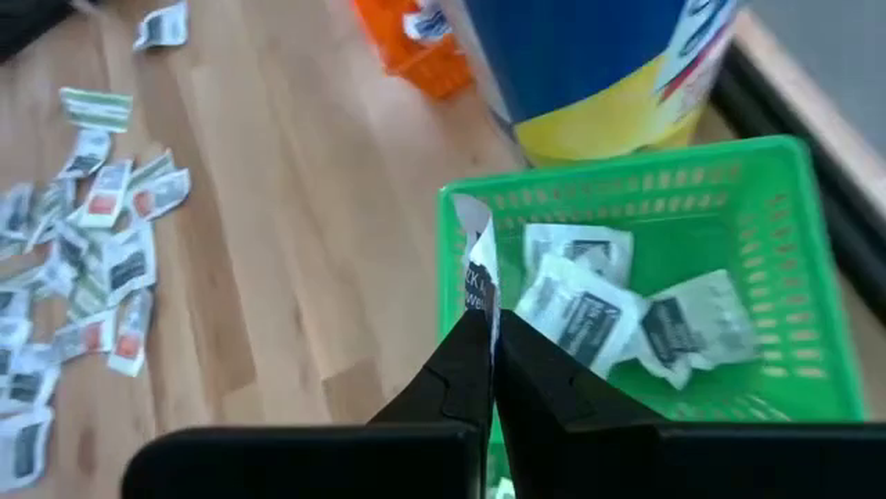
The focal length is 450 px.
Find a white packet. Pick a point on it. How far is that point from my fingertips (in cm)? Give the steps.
Where the fingertips would meet: at (492, 324), depth ≈ 10.9 cm
White packet: at (586, 312), depth ≈ 21.8 cm
Ahead = object depth − fingertip depth = 21.8 − 10.9 = 10.9 cm
Right of the fingertips ≈ 5.6 cm
Down from the fingertips ≈ 1.3 cm
Total distance = √(ahead² + right² + down²) = √(10.9² + 5.6² + 1.3²) = 12.3 cm
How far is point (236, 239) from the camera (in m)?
0.324
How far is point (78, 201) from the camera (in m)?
0.386
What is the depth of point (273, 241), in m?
0.314
